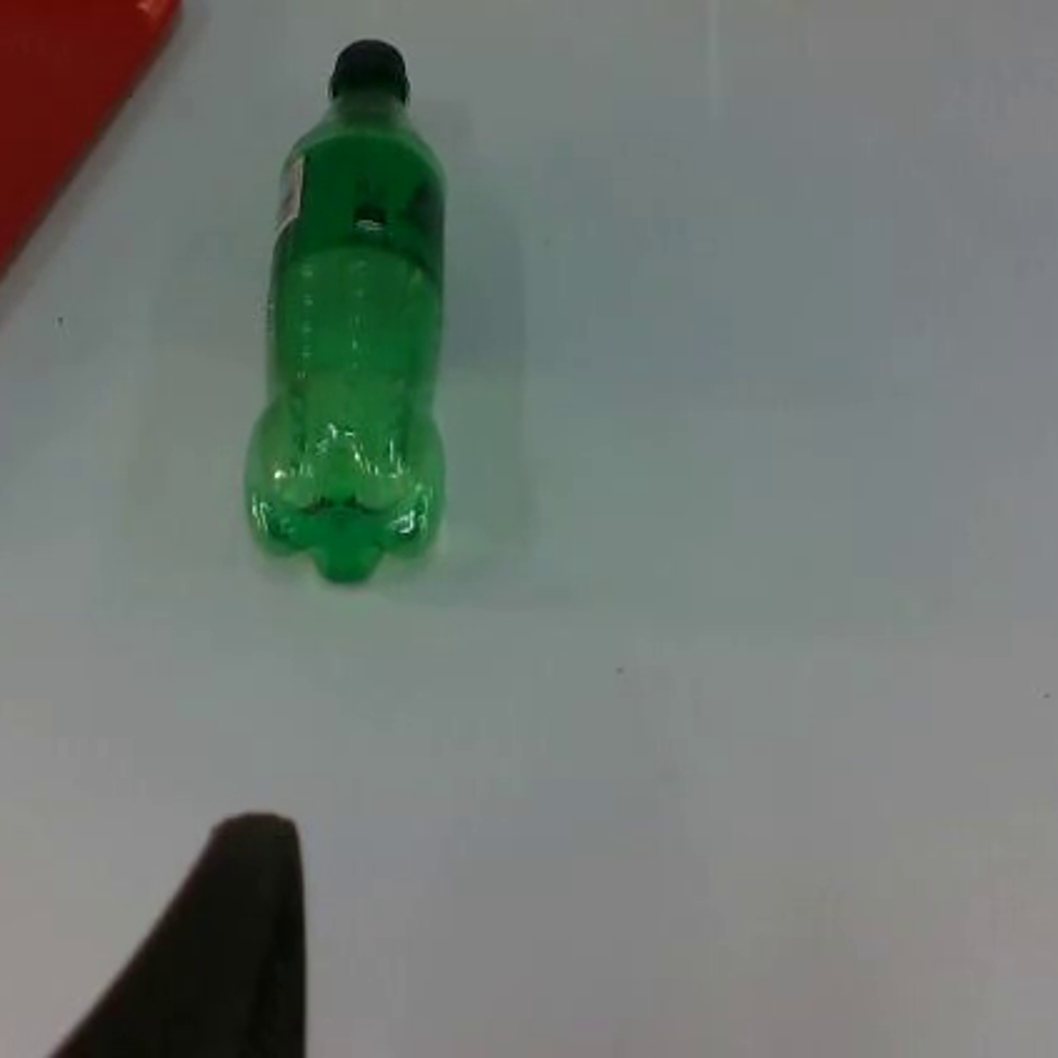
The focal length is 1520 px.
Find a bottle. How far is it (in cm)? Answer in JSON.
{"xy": [348, 458], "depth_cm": 44.9}
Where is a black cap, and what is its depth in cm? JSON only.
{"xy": [368, 63], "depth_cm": 59.5}
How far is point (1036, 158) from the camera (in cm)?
61.7
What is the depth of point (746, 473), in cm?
51.0
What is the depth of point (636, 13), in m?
0.69
